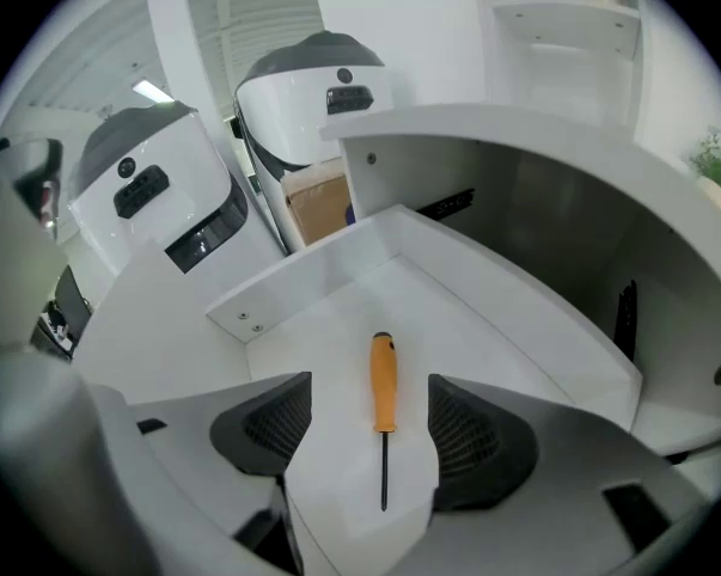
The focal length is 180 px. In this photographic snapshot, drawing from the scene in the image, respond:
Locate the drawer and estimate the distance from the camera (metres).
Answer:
[282,288], 0.227 metres

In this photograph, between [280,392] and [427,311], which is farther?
[427,311]

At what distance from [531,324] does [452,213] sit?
10.83 inches

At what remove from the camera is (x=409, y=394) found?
0.544ft

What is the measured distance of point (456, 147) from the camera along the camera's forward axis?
0.829 feet

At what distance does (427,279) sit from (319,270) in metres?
0.154

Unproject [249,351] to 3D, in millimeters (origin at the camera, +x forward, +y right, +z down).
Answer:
(231, -161, 92)

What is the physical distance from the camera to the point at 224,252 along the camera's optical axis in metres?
0.501

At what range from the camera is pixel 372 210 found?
0.247 metres

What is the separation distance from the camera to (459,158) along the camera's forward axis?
26.7 cm

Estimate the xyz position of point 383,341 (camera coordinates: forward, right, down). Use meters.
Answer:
(0.184, 0.024, 0.056)

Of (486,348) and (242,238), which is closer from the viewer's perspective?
(486,348)

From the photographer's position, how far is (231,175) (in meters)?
0.485

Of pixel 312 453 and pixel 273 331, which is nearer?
pixel 312 453

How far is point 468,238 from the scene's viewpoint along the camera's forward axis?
0.581ft

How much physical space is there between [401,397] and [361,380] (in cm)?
4.6

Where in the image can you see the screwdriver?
(384, 400)

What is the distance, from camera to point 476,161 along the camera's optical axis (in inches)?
11.43

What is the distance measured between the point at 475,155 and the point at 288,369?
0.498 meters
